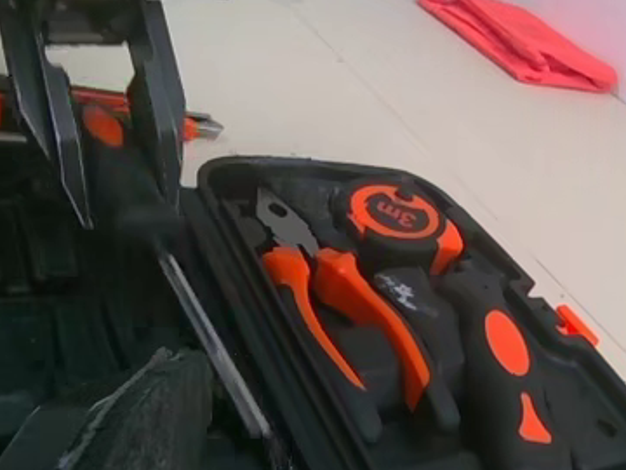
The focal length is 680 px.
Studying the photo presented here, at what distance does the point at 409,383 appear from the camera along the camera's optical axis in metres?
0.24

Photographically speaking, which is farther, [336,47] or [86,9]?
[336,47]

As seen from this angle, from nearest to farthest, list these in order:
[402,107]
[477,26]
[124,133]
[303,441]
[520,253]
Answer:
[303,441], [124,133], [520,253], [402,107], [477,26]

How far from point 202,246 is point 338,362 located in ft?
0.23

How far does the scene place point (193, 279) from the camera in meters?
0.26

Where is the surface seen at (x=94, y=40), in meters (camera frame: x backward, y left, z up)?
(-0.280, 0.082, 0.073)

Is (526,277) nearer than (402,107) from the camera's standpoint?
Yes

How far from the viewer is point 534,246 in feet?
1.35

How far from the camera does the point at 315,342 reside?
241mm

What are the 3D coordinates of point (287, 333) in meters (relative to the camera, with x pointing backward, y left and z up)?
(-0.239, 0.009, -0.034)

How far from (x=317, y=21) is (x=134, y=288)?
0.48 metres

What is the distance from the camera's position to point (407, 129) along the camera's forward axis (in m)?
0.51

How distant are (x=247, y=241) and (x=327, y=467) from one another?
0.338 feet

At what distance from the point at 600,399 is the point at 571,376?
0.01 m

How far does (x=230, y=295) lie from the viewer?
24.8 centimetres

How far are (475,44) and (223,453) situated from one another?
0.68 m

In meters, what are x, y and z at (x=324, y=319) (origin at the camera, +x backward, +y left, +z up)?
(-0.273, -0.005, -0.034)

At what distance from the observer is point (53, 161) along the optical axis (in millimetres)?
261

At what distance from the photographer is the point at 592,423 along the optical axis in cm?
24.8

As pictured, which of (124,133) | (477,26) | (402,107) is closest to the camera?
(124,133)

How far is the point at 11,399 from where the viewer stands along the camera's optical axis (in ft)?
0.66

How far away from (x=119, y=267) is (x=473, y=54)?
57.5 cm

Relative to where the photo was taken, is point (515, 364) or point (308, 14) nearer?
point (515, 364)
